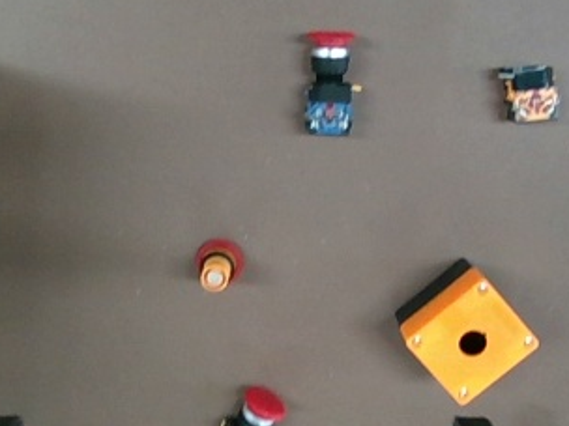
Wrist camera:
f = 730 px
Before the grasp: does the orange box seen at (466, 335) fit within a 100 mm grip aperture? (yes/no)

Yes.

